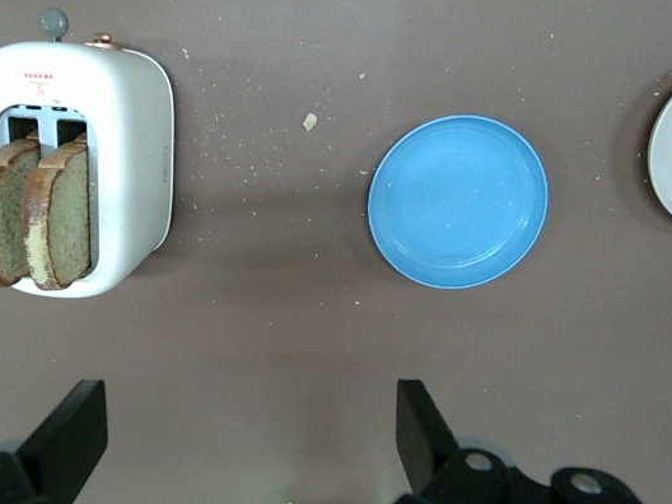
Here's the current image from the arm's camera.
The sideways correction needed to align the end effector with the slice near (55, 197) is 15.5 cm left.
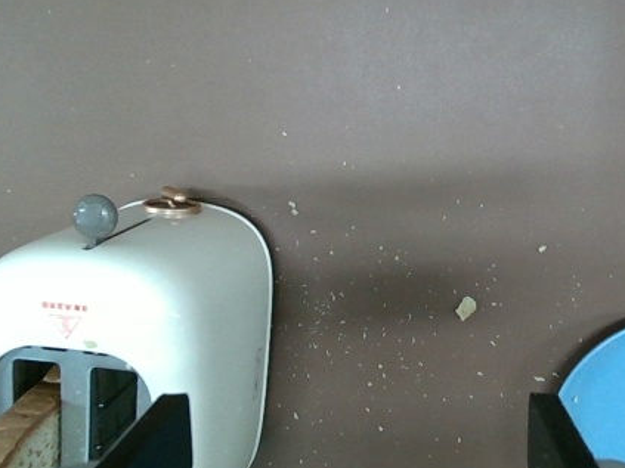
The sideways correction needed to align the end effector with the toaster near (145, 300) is 11.9 cm left.
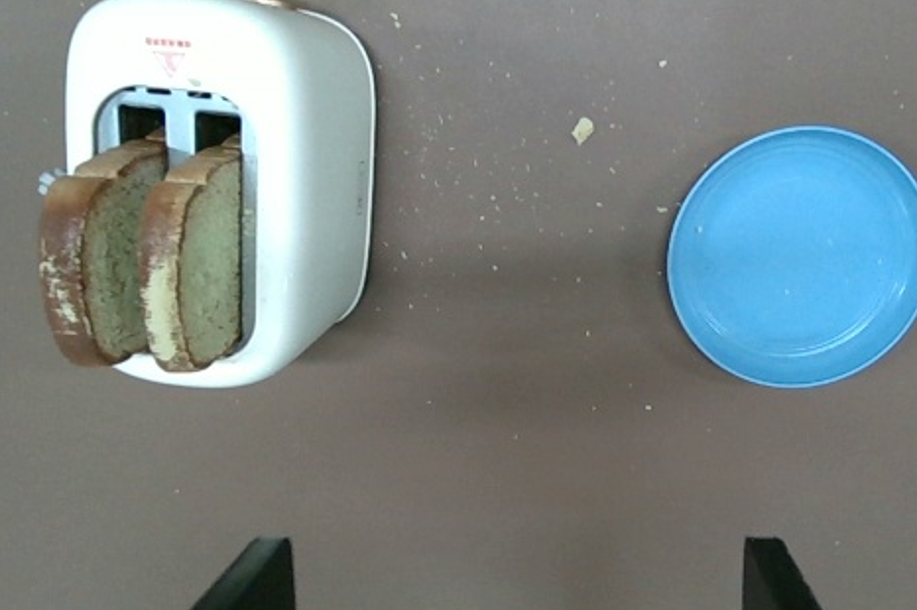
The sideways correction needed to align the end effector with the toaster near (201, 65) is 18.3 cm left.
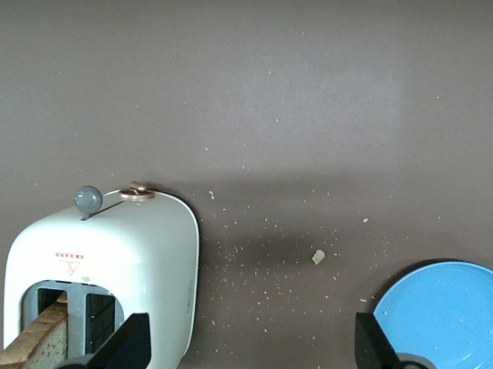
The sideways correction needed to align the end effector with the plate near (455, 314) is 24.3 cm right.
